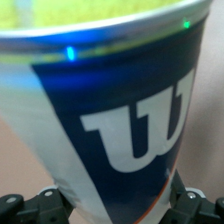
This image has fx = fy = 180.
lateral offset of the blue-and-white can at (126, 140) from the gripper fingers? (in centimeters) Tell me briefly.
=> Around 0.7 cm right.
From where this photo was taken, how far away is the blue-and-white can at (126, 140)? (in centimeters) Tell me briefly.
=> Somewhere near 6.6 cm.
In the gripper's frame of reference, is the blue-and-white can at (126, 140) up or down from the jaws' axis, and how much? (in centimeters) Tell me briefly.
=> Just 6.1 cm up.
